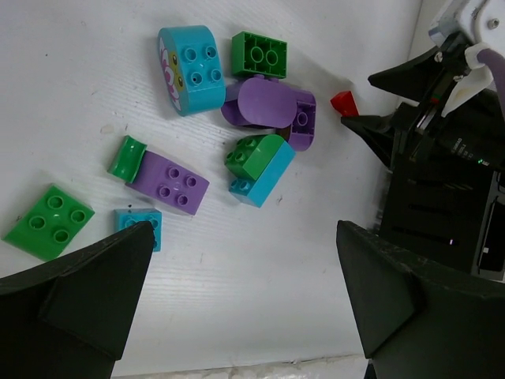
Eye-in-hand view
Input: Tell me if the blue lego @ x=186, y=47 would slide into a 30 millimetres opening without touching the sides.
A. Yes
B. No
Output: B. No
Input: What's your best estimate of how long the green lego @ x=48, y=228 is?
A. 149 millimetres
B. 24 millimetres
C. 44 millimetres
D. 81 millimetres
Output: C. 44 millimetres
Input: For a two-finger grasp, how wide is the green brick @ x=253, y=153?
A. 35 millimetres
B. 23 millimetres
Output: A. 35 millimetres
